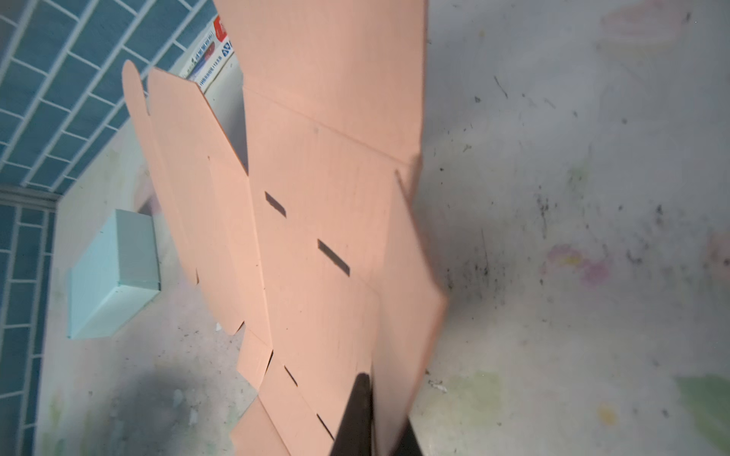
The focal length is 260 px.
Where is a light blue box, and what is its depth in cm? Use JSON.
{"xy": [115, 274], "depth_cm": 31.1}
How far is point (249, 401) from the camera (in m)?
0.237
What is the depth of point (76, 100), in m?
0.467
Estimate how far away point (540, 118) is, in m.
0.158
